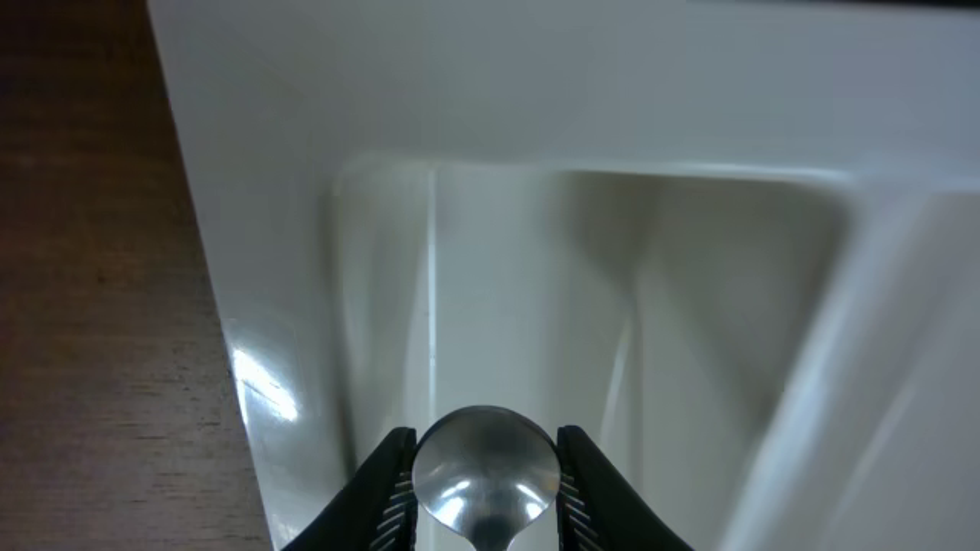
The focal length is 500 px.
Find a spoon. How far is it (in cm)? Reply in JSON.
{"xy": [484, 469], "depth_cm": 8.2}
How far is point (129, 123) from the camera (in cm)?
10.9
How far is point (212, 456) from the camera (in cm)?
15.5
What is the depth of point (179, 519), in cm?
16.8
